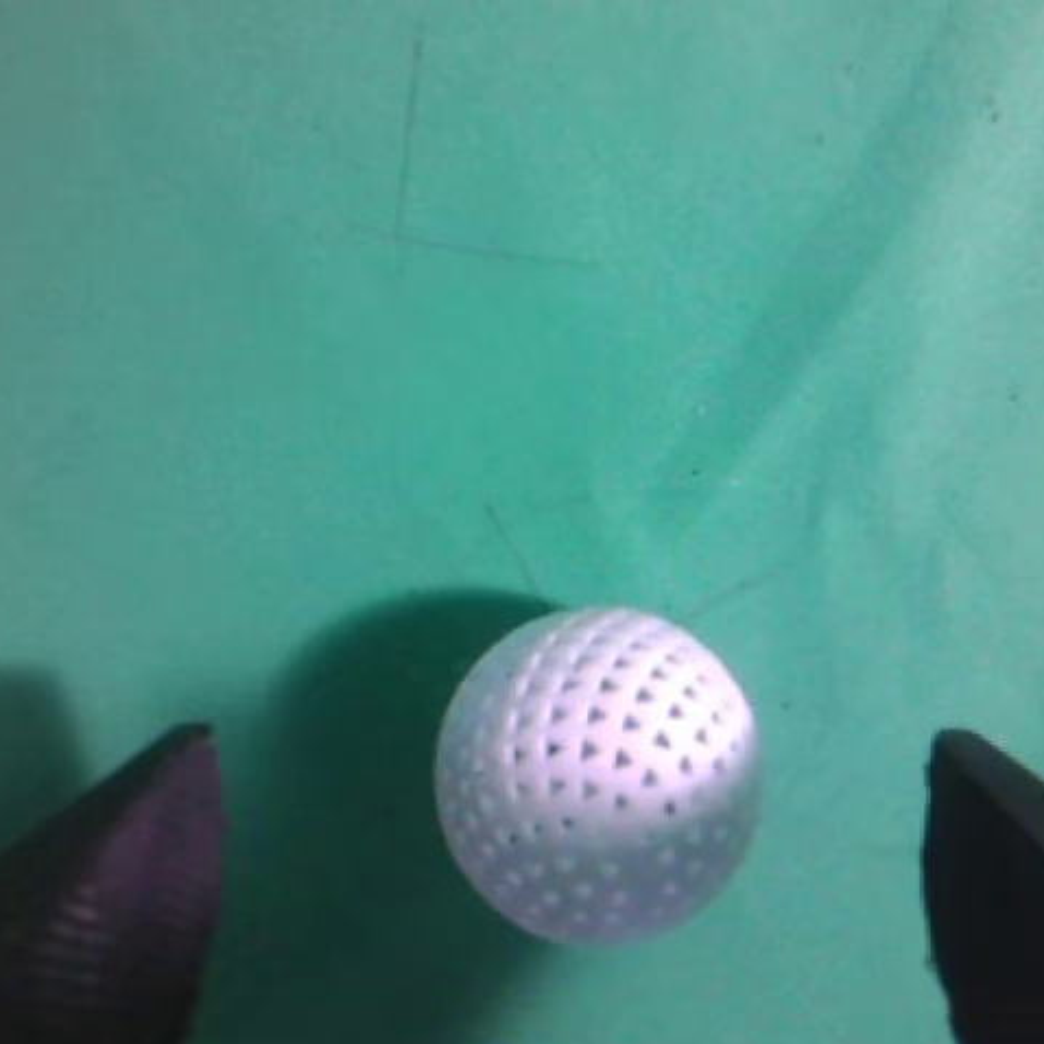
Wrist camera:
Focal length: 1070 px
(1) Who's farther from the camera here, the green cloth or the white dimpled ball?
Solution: The green cloth.
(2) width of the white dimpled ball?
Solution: Roughly 3.8 centimeters.
